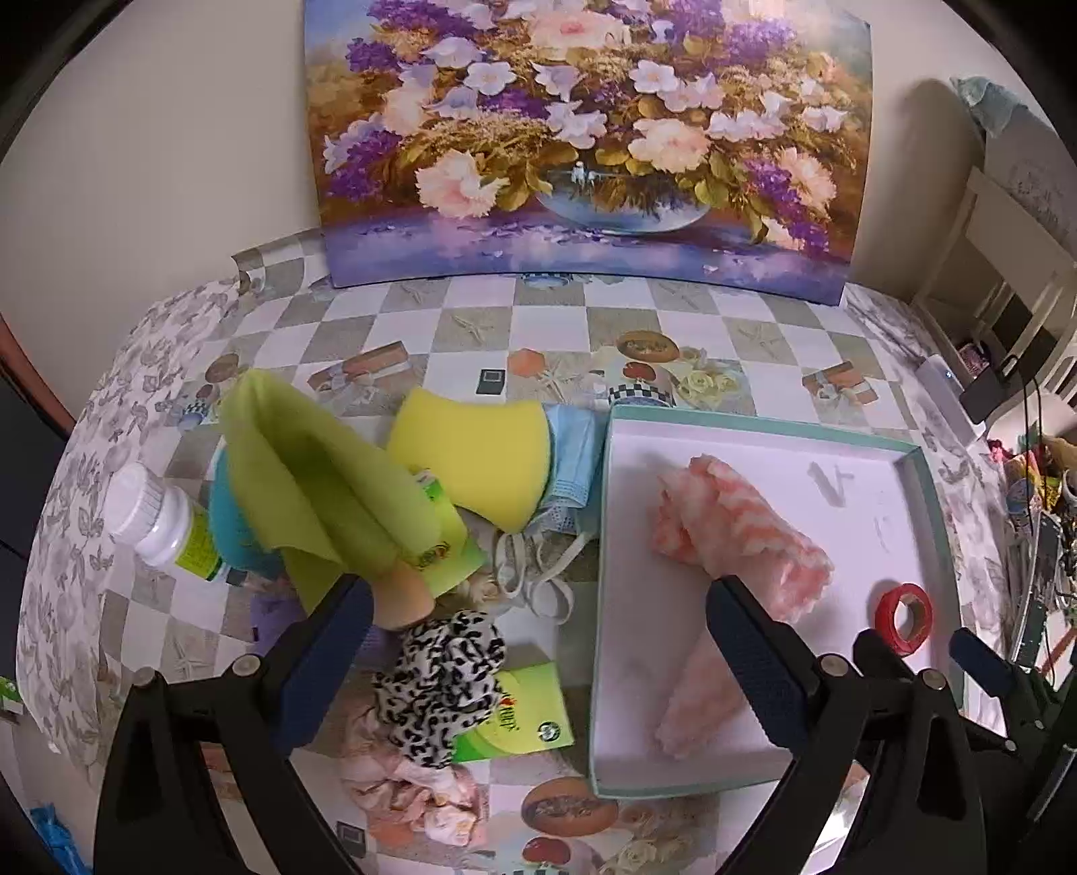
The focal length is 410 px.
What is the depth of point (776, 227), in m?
0.325
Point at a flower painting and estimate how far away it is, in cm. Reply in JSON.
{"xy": [585, 135], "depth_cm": 28.5}
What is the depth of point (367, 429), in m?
0.293
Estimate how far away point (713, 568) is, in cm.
20.9
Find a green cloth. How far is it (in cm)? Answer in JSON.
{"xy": [316, 485], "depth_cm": 16.8}
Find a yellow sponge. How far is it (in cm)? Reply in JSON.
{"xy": [470, 458], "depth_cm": 22.8}
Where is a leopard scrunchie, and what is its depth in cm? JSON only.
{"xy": [438, 680], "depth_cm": 17.0}
